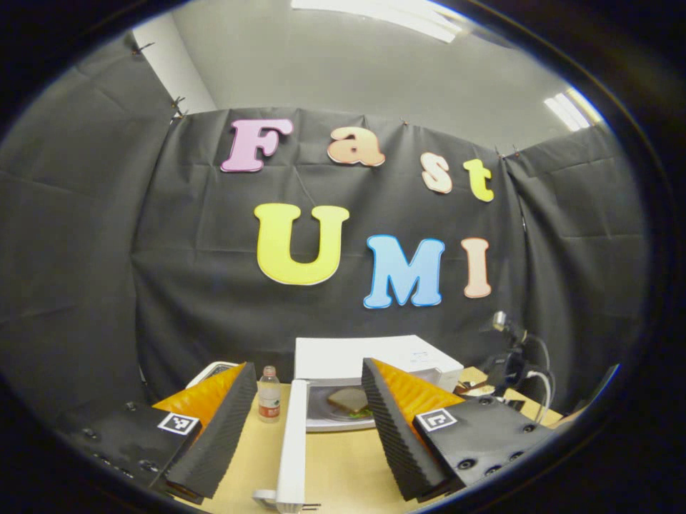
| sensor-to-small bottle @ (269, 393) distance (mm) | 478 |
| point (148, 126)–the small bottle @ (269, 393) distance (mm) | 1246 |
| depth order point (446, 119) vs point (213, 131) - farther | point (446, 119) |
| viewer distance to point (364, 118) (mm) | 958 |
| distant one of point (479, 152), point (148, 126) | point (479, 152) |
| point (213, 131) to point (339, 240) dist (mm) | 810 |
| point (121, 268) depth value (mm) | 508 |
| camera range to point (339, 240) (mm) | 834 |
